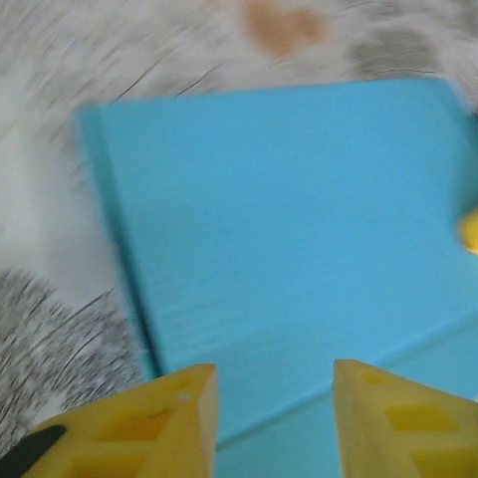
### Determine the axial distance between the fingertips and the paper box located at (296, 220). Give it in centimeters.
8.4

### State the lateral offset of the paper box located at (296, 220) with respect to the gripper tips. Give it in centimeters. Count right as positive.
0.9

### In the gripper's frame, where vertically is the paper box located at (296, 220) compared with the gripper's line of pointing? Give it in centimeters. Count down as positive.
-0.6

